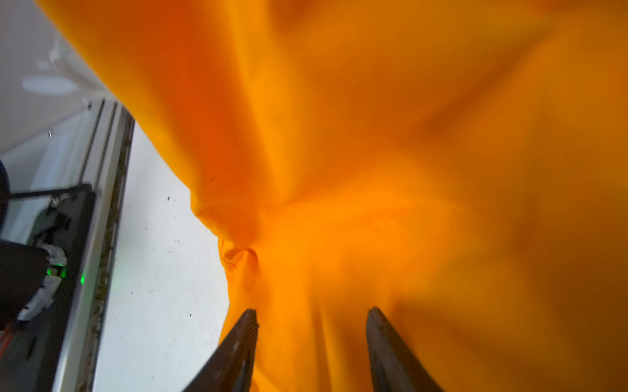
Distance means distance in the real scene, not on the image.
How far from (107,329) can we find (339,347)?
0.19 m

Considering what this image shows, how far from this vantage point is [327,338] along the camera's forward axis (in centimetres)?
13.0

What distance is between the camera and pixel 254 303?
0.15 metres

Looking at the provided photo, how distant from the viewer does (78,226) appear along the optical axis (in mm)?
233

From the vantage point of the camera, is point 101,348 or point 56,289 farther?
point 56,289

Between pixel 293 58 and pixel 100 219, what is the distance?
0.29m

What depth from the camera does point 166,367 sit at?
15.4 cm

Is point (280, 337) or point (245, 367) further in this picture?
point (280, 337)

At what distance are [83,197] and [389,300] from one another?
334mm

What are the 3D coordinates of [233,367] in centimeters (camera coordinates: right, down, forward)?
(-2.4, 4.9, 6.6)

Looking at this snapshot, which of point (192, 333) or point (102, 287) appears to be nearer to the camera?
point (192, 333)

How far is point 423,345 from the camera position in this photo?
0.388 feet

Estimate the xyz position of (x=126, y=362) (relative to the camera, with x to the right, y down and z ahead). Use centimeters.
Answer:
(-13.9, 11.9, 16.3)

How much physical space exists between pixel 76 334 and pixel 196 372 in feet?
0.41

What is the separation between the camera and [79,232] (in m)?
0.23

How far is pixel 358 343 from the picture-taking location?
0.415ft

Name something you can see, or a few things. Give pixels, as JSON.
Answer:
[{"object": "orange shorts", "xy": [374, 135]}]

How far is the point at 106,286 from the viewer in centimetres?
20.2
